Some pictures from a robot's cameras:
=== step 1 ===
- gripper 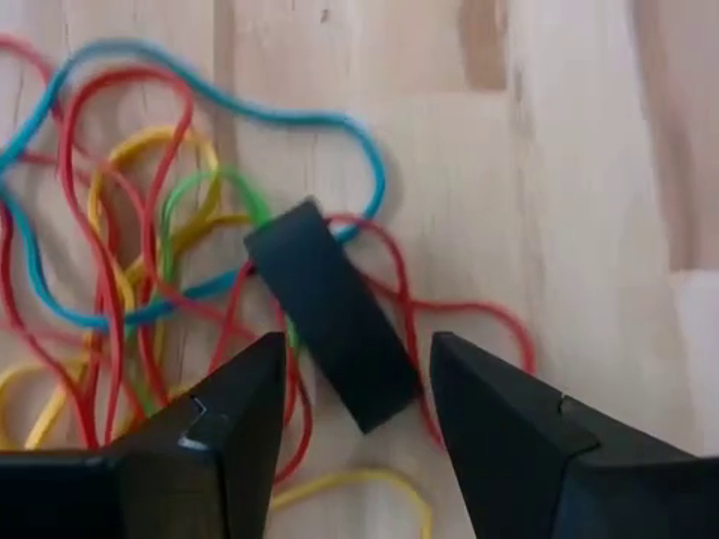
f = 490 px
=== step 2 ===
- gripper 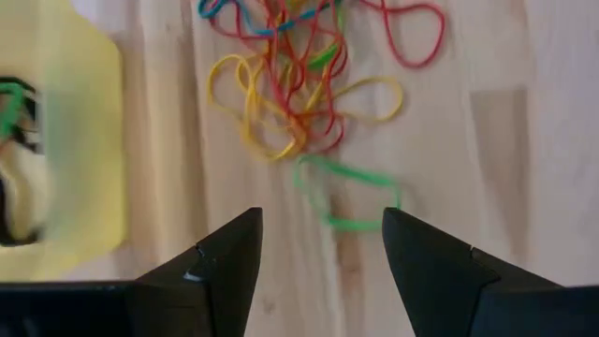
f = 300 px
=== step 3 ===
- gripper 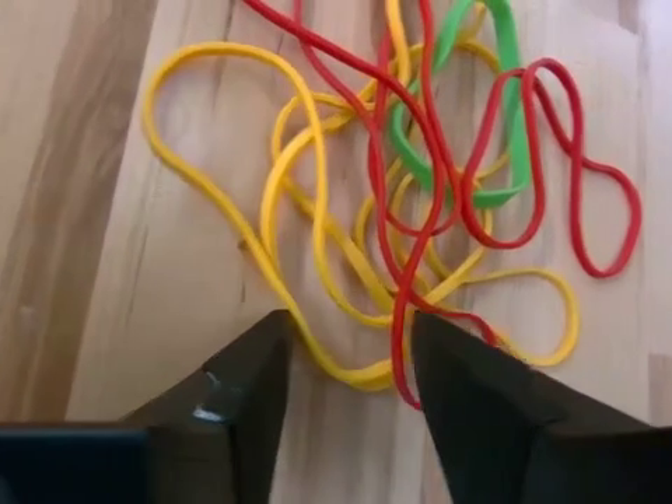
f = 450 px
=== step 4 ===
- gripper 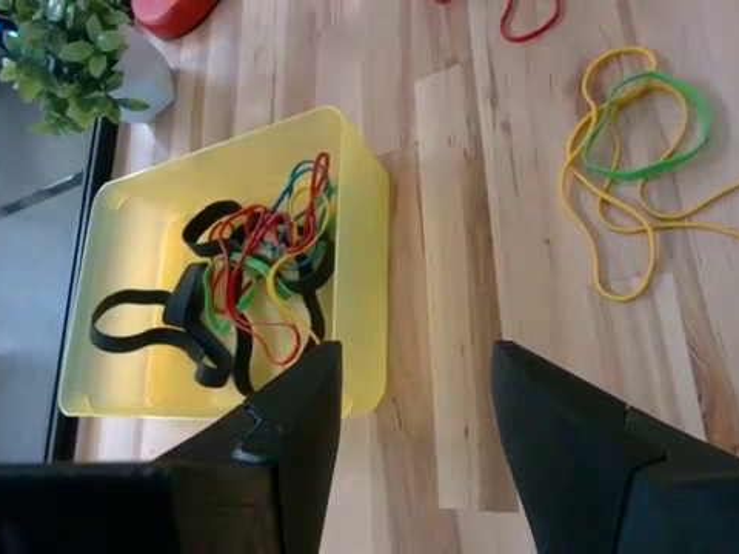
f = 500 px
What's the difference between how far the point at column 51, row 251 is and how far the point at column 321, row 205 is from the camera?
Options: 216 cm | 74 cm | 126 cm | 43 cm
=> 216 cm
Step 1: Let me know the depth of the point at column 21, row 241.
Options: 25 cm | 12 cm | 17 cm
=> 12 cm
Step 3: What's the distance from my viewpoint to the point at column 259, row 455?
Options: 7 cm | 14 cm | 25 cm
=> 7 cm
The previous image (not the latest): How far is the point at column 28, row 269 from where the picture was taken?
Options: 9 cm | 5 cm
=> 9 cm
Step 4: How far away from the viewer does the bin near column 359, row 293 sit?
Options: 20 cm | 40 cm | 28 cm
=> 28 cm
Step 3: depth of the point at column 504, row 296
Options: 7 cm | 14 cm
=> 14 cm
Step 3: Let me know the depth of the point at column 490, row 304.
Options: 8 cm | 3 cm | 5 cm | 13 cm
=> 13 cm
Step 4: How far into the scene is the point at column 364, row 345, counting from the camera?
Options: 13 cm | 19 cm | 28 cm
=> 28 cm
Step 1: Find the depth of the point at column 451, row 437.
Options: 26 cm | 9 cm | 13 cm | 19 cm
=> 9 cm
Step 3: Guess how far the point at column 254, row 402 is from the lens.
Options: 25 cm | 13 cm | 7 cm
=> 7 cm
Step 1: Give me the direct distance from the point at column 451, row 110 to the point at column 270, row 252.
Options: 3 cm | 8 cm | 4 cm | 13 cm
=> 8 cm
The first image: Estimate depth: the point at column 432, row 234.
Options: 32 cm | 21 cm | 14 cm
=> 14 cm
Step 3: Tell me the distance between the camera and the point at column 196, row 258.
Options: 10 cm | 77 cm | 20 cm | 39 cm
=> 10 cm
